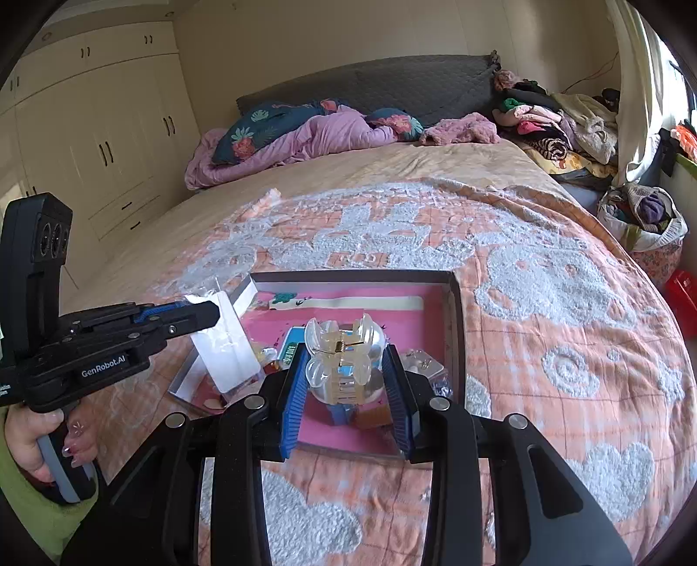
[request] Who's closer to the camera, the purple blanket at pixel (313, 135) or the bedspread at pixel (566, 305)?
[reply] The bedspread.
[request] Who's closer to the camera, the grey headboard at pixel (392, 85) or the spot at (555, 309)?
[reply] The spot at (555, 309).
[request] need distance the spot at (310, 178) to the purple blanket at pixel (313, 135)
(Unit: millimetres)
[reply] 507 millimetres.
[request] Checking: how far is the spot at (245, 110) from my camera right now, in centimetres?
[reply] 187.3 centimetres.
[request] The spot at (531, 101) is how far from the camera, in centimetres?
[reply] 97.7 centimetres.
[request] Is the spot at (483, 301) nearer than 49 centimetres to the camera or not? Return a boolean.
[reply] True
